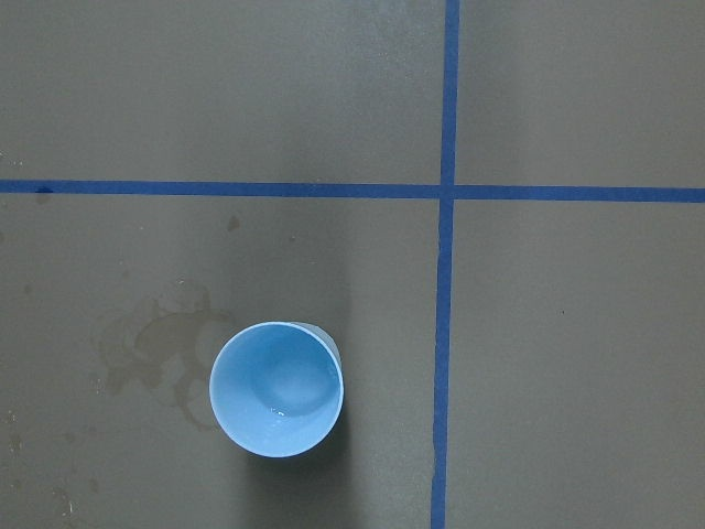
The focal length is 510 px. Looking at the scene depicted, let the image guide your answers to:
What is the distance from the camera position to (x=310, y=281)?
373 mm

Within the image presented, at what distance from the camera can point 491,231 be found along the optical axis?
1.190ft

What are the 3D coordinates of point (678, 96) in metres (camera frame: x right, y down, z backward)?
(0.227, -0.116, -0.353)

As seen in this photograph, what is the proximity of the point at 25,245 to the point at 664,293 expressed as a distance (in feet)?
1.546

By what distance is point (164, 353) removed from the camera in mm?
381

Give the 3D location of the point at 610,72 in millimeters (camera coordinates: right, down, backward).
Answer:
(181, -134, -356)

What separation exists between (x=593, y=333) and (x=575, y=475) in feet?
0.332

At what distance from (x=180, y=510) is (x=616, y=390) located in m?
0.330

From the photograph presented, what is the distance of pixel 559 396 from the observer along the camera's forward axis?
14.14 inches

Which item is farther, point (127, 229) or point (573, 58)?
point (127, 229)

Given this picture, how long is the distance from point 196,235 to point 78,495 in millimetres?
219

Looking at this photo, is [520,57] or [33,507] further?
[33,507]

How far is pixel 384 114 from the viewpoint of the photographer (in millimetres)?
368

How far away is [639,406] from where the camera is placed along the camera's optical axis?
1.164 feet

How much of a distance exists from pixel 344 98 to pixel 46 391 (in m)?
0.316

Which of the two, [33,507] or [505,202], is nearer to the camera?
[505,202]

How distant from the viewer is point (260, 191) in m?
0.375

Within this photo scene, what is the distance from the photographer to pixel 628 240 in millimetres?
355

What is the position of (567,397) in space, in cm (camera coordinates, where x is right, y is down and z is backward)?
(15.2, 9.5, -35.9)

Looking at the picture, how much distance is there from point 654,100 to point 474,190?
13.9 centimetres

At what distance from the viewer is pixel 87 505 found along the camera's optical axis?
0.386 meters
